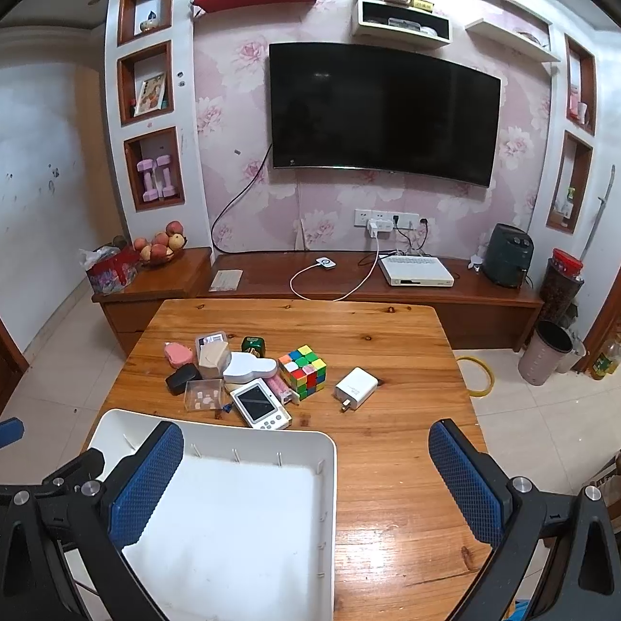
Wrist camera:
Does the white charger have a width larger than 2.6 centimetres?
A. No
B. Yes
B

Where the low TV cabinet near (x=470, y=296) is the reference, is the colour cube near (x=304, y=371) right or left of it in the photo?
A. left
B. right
A

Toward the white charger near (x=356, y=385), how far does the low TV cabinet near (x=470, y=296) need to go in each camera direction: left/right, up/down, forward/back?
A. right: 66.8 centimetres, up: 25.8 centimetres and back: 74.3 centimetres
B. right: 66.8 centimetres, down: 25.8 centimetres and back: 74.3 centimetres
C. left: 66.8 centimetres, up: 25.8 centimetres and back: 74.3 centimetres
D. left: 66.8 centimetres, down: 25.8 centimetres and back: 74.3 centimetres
D

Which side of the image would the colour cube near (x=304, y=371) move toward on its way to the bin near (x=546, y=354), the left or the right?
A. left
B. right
B

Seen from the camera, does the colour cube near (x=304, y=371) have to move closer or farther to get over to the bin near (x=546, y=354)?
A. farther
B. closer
A

